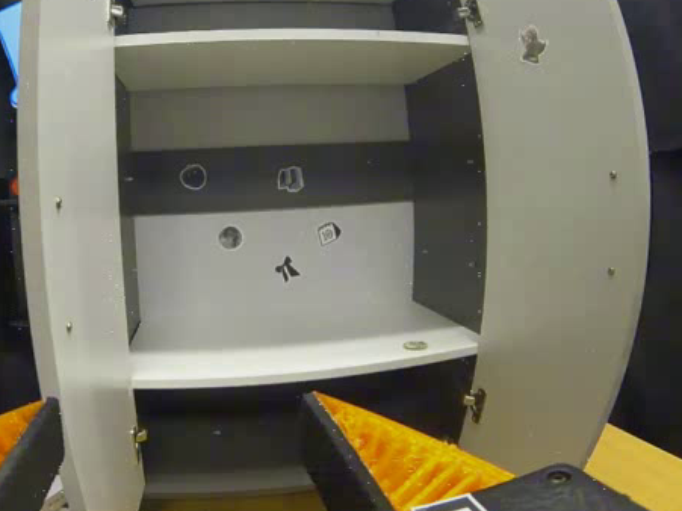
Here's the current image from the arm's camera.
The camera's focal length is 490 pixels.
Q1. How much more distant from the viewpoint is the spot at pixel (x=263, y=123) than the spot at pixel (x=142, y=377), in mm?
A1. 230 mm

Q2. How much more distant from the viewpoint is the spot at pixel (x=404, y=333) than the spot at pixel (x=516, y=209), in mm?
A2. 144 mm

Q3. does the spot at pixel (x=468, y=188) sit further than 300 mm away from the lens
(yes/no)
A3. Yes

Q4. depth from camera for the spot at pixel (x=269, y=15)
Measure in mm.
A4. 697 mm

Q5. Depth reading at the spot at pixel (x=266, y=458), in mm?
A5. 661 mm

